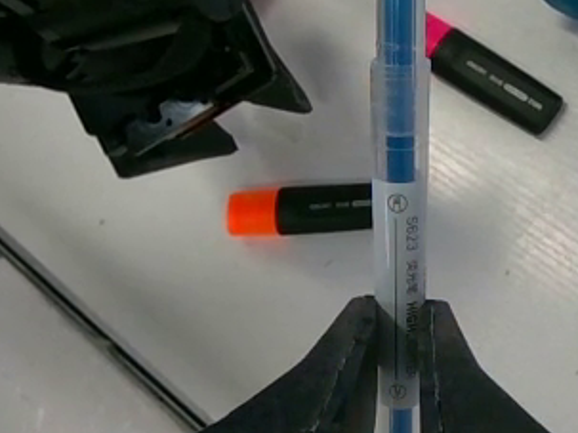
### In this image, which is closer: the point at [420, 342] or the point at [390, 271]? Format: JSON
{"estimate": "point at [420, 342]"}

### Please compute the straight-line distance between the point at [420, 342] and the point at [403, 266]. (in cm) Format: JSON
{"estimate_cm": 2.3}

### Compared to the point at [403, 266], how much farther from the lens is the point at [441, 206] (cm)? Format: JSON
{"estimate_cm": 25.7}

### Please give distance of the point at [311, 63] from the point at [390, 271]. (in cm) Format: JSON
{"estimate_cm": 33.1}

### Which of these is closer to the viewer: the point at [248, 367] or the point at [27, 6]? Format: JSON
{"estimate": "point at [27, 6]"}

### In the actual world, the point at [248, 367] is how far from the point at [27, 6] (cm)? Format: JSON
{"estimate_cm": 24.7}

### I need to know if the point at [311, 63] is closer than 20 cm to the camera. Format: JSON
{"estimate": false}

